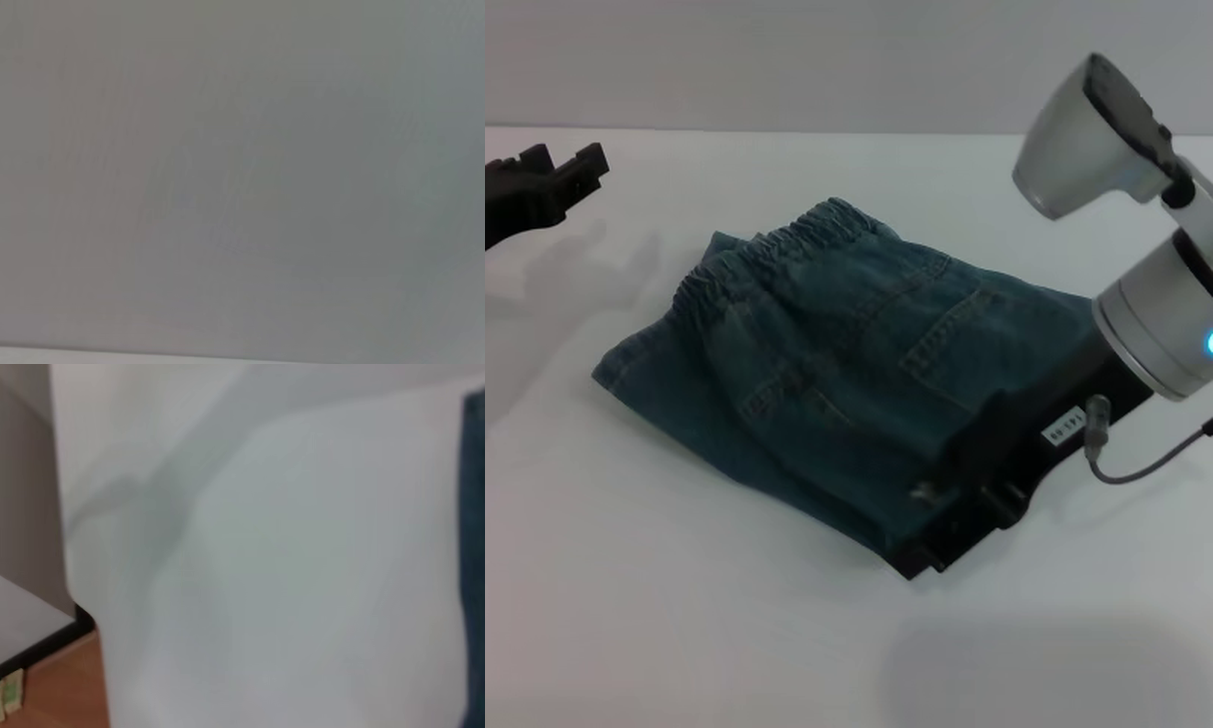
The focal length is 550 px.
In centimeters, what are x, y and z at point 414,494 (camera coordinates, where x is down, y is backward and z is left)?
(-3.1, -33.9, -10.4)

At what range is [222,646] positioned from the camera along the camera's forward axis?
0.34m

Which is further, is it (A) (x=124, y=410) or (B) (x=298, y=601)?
(A) (x=124, y=410)

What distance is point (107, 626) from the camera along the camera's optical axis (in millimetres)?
396

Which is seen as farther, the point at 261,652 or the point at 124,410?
the point at 124,410

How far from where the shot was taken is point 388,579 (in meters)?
0.32

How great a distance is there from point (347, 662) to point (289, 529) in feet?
0.33

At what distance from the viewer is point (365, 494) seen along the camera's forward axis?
35.5 centimetres

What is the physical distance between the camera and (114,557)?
1.405 feet

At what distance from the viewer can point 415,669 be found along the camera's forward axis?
28.4 cm

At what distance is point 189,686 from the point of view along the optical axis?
341 millimetres

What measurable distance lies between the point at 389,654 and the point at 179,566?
0.16m

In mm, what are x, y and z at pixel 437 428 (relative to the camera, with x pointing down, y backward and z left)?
(-75, -358, -124)

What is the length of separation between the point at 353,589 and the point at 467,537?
0.224 ft

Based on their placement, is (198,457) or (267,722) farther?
(198,457)

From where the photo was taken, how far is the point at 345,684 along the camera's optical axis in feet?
0.97

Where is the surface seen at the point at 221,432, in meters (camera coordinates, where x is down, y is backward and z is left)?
(-0.092, -0.448, 0.017)

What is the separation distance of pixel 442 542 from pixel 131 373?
0.37 metres

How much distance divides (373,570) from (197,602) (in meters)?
0.12

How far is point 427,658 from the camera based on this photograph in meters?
0.28

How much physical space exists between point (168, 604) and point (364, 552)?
0.14 m
